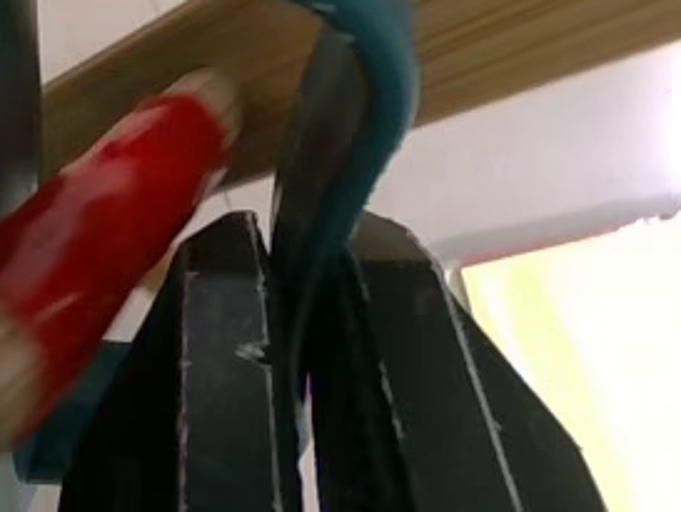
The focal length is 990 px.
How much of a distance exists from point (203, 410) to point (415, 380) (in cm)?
1.5

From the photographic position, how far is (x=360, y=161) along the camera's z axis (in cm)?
7.1

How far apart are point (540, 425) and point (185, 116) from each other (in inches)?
1.62

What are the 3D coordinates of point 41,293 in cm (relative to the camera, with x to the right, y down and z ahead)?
(-2.0, 0.3, 6.6)

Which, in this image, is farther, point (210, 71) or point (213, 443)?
point (210, 71)

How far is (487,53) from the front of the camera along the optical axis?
10.1 cm

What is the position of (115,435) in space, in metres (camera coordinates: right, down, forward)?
(-0.014, 0.012, 0.064)

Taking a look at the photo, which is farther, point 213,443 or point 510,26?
point 510,26

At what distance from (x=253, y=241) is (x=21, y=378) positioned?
0.024 metres

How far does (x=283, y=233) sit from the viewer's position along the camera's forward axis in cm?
8.2

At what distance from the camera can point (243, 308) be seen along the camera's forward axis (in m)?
0.073

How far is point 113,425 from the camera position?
0.065 meters

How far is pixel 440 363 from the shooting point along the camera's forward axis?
0.072 meters

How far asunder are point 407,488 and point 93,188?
3.2 cm

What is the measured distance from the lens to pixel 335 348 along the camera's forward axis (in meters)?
0.076

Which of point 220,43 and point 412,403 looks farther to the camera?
point 220,43

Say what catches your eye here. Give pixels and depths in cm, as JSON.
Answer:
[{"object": "red-tipped peg", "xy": [51, 288], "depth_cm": 6.7}]

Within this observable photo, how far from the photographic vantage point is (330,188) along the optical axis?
7.3cm
